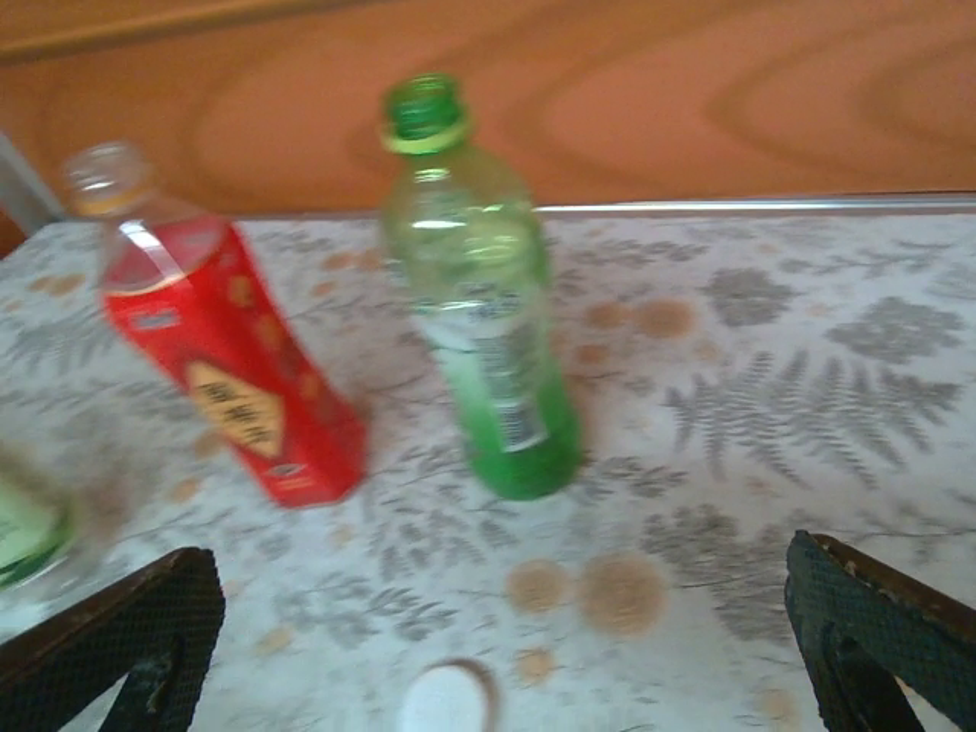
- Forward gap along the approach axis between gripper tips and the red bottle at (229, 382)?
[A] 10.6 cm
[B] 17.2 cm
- B
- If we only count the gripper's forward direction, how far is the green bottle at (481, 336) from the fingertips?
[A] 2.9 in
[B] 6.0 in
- B
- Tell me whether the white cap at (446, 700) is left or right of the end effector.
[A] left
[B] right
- A
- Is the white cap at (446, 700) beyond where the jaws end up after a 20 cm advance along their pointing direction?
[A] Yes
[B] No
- B
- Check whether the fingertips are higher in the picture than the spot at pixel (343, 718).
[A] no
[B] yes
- B
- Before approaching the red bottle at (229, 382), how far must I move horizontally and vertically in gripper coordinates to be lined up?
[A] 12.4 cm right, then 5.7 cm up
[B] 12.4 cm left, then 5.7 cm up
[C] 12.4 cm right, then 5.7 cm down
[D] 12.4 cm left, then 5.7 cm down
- D
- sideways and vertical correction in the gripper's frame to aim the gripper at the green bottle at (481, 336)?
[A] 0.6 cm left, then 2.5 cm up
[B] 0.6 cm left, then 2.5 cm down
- B
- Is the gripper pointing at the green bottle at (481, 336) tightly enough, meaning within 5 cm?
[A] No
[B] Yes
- B
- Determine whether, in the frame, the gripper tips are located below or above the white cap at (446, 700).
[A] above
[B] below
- A
